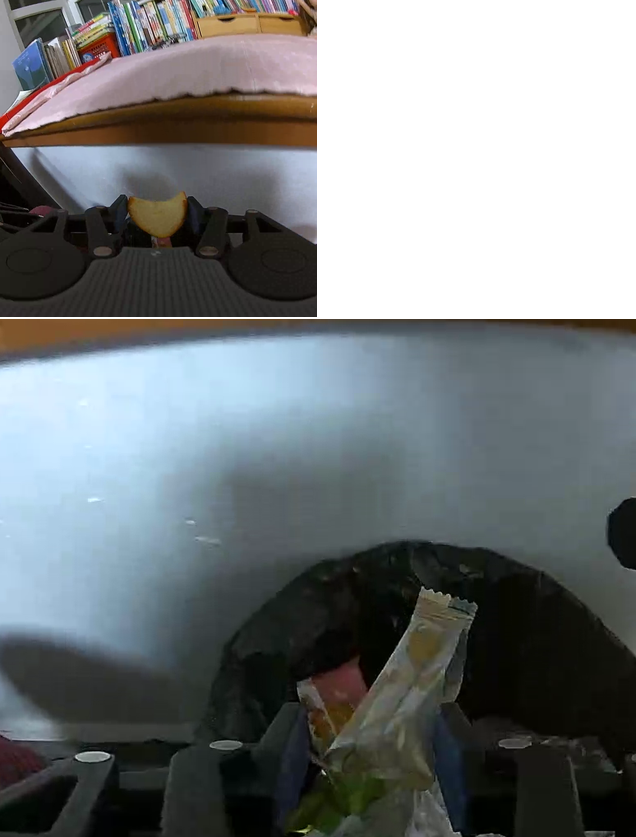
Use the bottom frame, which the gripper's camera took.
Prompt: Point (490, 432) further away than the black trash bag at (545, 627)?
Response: Nope.

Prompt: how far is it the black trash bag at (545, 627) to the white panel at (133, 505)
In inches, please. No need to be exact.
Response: 10 in.

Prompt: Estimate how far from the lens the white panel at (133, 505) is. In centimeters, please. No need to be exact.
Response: 33 cm.

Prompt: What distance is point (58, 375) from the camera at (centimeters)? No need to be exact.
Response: 24 cm.

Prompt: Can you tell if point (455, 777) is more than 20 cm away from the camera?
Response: Nope.

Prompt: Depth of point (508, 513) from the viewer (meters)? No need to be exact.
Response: 0.35 m.

